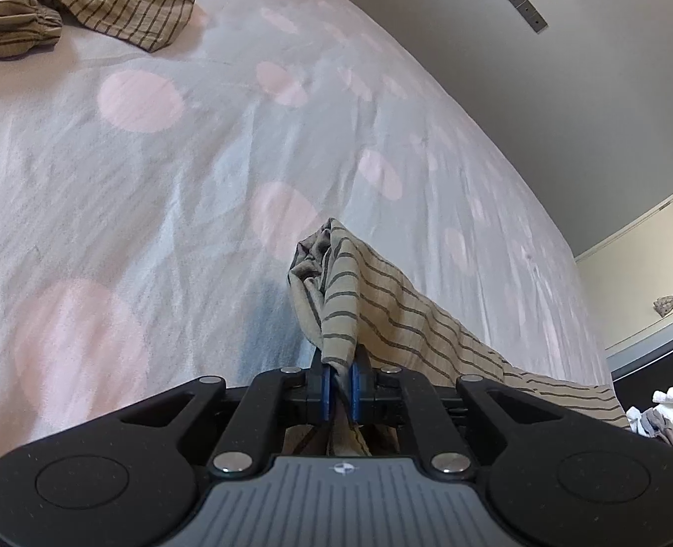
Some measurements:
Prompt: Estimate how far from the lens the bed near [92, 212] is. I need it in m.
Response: Around 0.171 metres

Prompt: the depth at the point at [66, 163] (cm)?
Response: Around 16.8 centimetres

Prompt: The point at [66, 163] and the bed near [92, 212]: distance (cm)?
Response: Around 3.9 centimetres

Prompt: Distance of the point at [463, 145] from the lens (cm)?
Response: Around 80.8 centimetres

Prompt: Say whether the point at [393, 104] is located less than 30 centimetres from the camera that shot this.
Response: No

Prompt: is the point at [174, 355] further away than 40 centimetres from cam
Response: No

